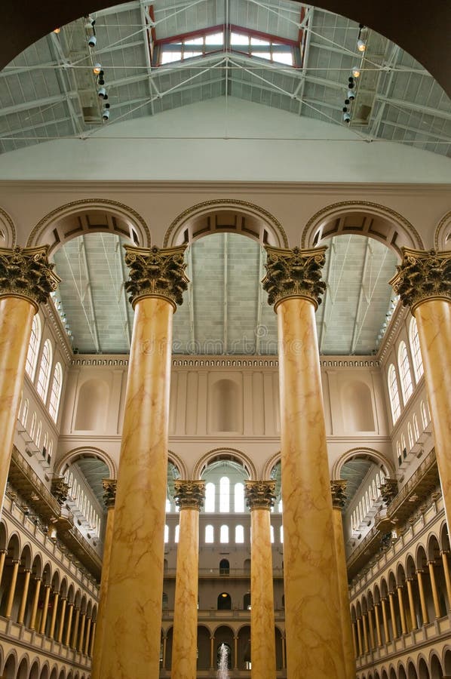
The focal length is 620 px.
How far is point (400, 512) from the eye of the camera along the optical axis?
25047mm

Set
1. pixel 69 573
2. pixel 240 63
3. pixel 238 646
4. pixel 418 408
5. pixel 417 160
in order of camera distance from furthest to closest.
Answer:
pixel 238 646, pixel 69 573, pixel 418 408, pixel 240 63, pixel 417 160

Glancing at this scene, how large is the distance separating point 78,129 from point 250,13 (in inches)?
238

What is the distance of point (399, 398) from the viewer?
24.8 metres

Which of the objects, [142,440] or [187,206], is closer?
[142,440]

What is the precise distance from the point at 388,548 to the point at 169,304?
20.1m

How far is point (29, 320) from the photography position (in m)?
12.7

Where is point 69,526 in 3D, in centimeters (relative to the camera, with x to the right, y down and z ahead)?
(-710, 854, 2811)

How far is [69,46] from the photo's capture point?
53.1 ft

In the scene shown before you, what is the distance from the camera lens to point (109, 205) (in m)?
14.3

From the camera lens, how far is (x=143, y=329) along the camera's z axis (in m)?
11.7

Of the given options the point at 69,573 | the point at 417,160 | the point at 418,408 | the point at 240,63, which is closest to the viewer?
the point at 417,160

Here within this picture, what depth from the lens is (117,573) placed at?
29.8 ft

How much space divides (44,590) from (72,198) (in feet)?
60.6

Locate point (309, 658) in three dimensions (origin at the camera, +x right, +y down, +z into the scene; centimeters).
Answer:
(113, 430, 832)

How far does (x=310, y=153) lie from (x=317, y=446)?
344 inches

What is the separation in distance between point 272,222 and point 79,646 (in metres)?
27.2

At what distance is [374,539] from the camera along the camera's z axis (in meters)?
30.5

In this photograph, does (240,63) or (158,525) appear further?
(240,63)

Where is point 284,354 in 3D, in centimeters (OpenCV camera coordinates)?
(109, 28, 1133)

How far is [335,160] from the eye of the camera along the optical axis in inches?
615

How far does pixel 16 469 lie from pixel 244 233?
12154mm

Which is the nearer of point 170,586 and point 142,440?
point 142,440
